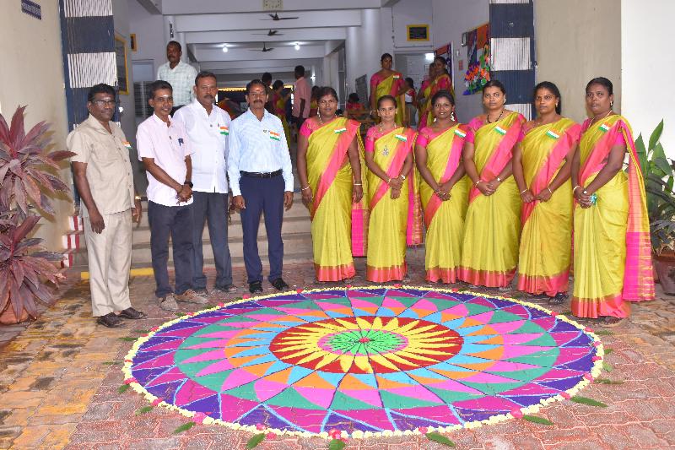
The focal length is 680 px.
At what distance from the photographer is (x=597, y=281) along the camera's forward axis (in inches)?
180

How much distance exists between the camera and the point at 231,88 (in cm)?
3778

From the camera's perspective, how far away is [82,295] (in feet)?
18.9

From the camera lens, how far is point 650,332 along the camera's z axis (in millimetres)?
4332

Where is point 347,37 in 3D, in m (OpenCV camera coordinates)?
(0.25, -4.92, 17.81)

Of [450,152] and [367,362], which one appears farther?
[450,152]

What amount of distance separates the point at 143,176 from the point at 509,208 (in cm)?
739

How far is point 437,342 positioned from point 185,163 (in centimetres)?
238

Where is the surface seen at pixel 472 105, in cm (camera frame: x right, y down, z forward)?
(188, -165, 940)

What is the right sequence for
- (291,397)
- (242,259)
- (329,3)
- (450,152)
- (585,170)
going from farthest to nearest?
(329,3) → (242,259) → (450,152) → (585,170) → (291,397)

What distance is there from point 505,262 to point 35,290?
3527 millimetres

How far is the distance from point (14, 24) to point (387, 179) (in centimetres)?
350

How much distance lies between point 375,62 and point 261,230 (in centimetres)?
753

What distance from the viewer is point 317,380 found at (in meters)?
3.65

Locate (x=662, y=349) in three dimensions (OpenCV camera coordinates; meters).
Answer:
(1.91, 0.73, 3.99)

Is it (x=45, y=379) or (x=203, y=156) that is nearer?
(x=45, y=379)

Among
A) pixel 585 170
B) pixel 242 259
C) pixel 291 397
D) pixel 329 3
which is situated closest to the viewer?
pixel 291 397

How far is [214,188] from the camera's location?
5.39 metres

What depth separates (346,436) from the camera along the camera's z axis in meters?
3.01

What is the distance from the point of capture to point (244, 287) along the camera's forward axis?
5.83 metres

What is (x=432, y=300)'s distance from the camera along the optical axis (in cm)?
519

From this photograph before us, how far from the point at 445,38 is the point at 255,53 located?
45.5 feet

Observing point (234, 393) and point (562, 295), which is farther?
point (562, 295)
